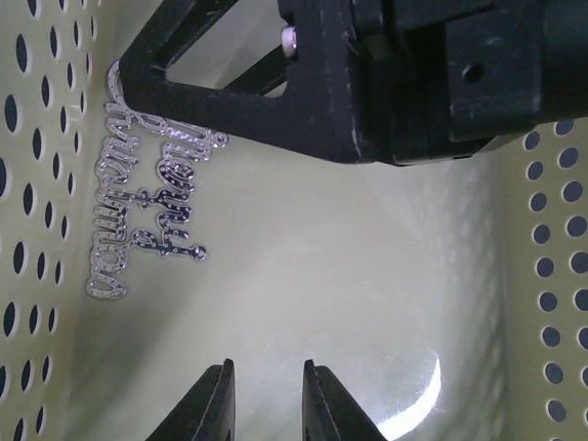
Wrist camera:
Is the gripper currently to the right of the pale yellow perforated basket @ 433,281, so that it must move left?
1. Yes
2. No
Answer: 2. No
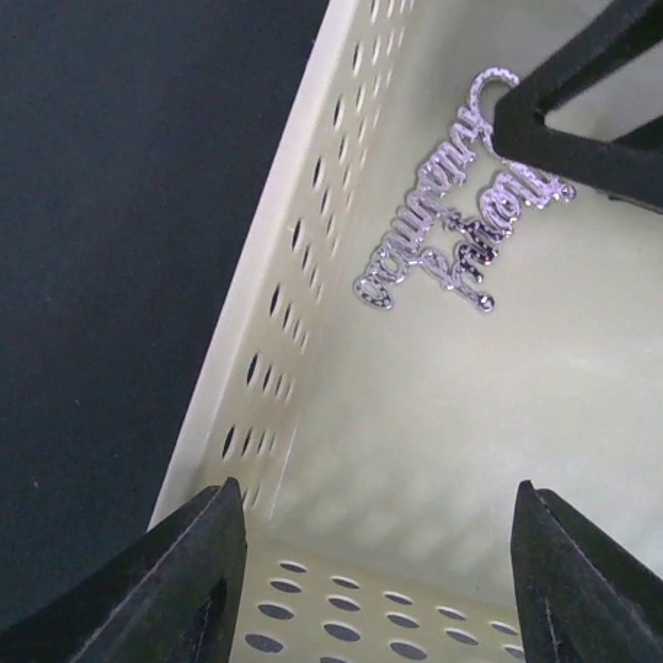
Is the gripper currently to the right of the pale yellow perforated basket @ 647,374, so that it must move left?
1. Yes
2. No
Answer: 2. No
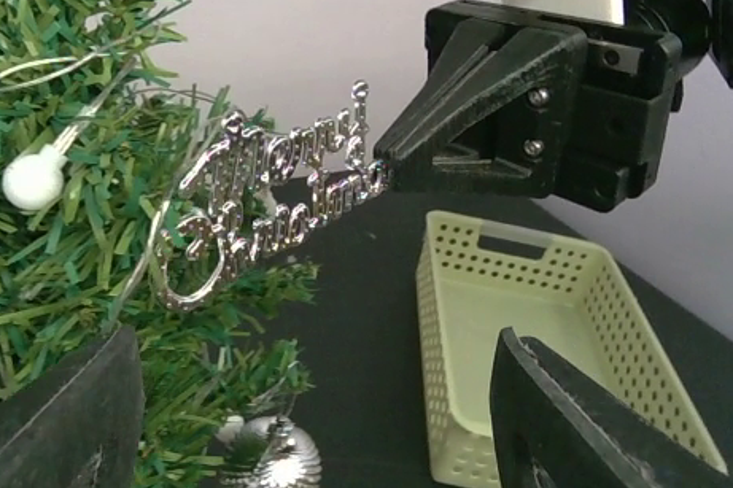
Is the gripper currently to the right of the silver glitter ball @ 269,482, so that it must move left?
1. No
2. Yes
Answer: 2. Yes
